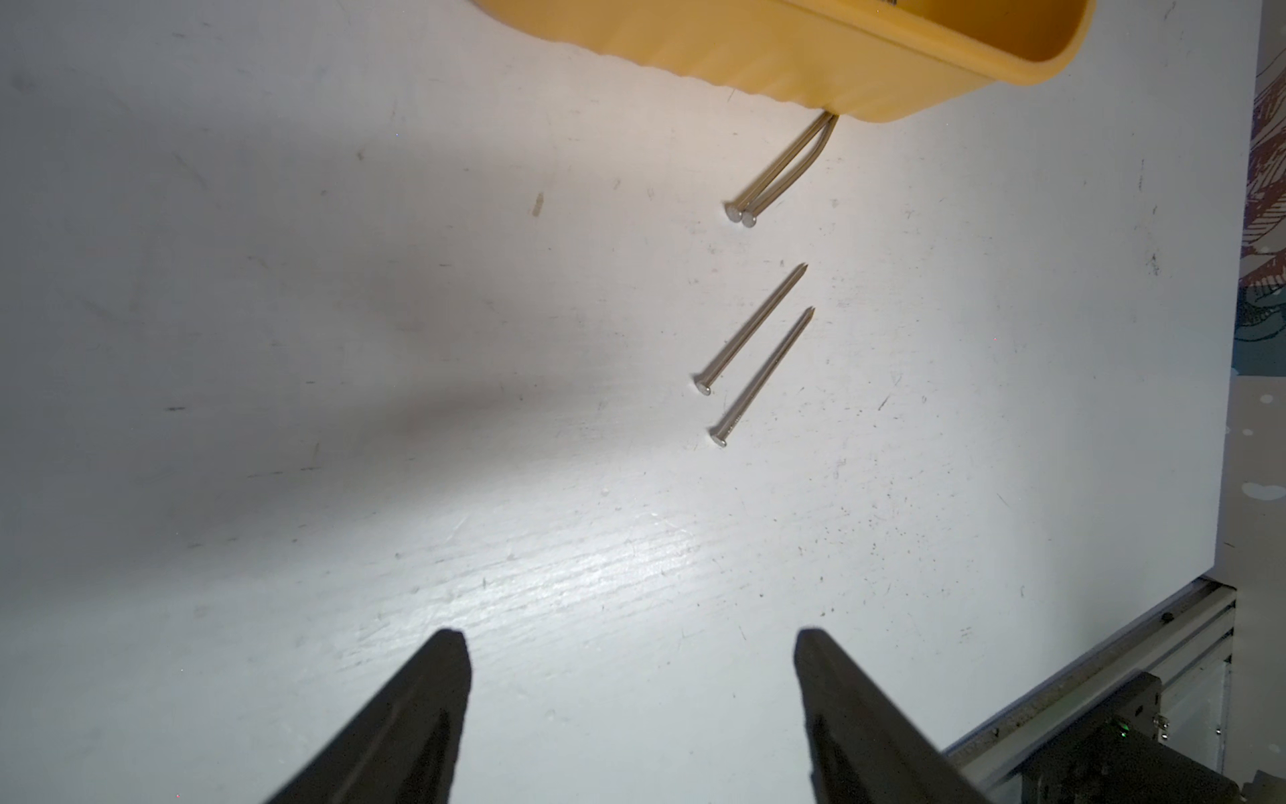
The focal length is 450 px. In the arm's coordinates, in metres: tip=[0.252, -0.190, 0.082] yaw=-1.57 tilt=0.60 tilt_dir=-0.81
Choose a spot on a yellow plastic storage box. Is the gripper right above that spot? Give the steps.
Yellow plastic storage box: at (835, 62)
Spot straight below the gripper: (546, 533)
Gap right in the image ≈ 0.089 m
Gap up in the image ≈ 0.149 m
Image right, in the arm's axes = (cos(yaw), sin(yaw)) = (cos(-1.57), sin(-1.57)) = (0.001, -1.000)
Image up, in the arm's axes = (-sin(yaw), cos(yaw)) = (1.000, 0.001)
Move = gap right * image right + gap up * image up = 0.089 * (0.001, -1.000) + 0.149 * (1.000, 0.001) = (0.149, -0.089) m
Target = tip + move = (0.252, -0.190) + (0.149, -0.089) = (0.401, -0.279) m
Distance to move = sqrt(0.149^2 + (-0.089)^2) = 0.174 m
Lined up (within 0.02 m)? 0.174 >= 0.02, so no
